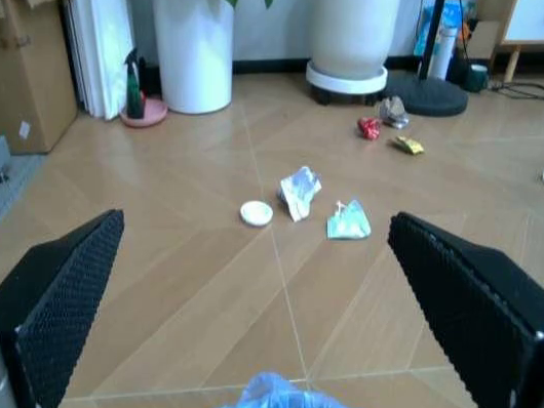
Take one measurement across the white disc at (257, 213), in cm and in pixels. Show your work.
True span ≈ 9.3 cm
Edge pixels: (240, 213), (272, 213)
Apparent span = 272 - 240 = 32 px
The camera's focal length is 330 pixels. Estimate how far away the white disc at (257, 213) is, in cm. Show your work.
Depth = focal length × true span / apparent span = 330 × 9.3 / 32 = 95.9 cm
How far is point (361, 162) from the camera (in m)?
1.213
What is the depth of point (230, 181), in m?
1.115
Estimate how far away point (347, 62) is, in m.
1.502
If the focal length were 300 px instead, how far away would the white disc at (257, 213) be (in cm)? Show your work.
Depth = focal length × true span / apparent span = 300 × 9.3 / 32 = 87.2 cm
